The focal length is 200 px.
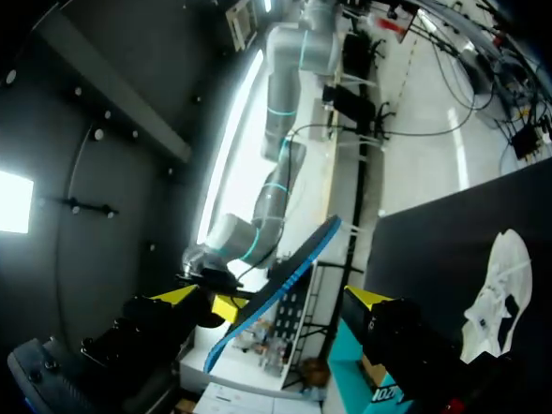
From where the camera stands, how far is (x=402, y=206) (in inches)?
73.74

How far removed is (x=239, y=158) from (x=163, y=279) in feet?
8.31

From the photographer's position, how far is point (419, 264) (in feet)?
1.58

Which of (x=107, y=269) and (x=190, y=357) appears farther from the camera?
(x=190, y=357)

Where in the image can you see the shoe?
(502, 285)

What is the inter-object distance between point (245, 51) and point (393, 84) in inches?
128.84

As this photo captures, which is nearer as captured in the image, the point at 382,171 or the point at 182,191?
the point at 382,171

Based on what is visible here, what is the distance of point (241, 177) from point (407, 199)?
2.54 m

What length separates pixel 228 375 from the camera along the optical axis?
2388 millimetres

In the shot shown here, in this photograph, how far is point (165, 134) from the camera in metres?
2.20

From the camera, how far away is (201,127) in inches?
127.35

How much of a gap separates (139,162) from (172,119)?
3.069 ft

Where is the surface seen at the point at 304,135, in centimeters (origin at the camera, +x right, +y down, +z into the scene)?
(51.2, -130.5, 341.6)

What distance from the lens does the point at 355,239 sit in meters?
3.12

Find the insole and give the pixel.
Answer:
(310,246)

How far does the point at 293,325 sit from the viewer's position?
257.9 centimetres

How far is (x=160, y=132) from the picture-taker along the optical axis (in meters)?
2.09

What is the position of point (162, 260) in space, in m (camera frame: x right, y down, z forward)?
(-1.961, 0.916, 2.931)

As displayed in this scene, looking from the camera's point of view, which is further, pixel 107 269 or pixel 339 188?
pixel 339 188

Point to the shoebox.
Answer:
(352, 384)
